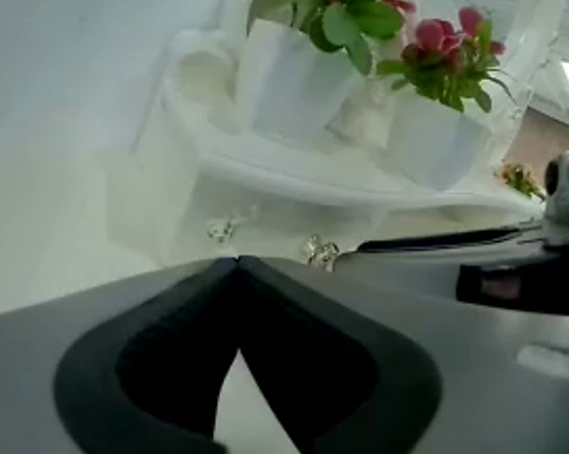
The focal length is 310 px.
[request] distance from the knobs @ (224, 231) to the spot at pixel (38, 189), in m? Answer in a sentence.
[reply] The knobs @ (224, 231) and the spot at pixel (38, 189) are 0.14 metres apart.
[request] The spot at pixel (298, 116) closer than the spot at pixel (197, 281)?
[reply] No.
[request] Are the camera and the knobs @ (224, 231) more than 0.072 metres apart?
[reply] Yes.
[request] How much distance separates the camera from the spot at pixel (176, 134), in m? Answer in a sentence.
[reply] Seen from the camera, the spot at pixel (176, 134) lies at a depth of 0.17 metres.
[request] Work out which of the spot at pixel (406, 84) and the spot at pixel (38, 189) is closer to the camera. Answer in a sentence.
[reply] Out of the spot at pixel (406, 84) and the spot at pixel (38, 189), closest to the camera is the spot at pixel (38, 189).
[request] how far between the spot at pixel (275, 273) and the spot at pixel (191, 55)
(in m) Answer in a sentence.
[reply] From the spot at pixel (275, 273) to the spot at pixel (191, 55) it is 0.18 metres.
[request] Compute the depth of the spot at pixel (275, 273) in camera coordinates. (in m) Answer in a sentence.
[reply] The spot at pixel (275, 273) has a depth from the camera of 0.11 metres.
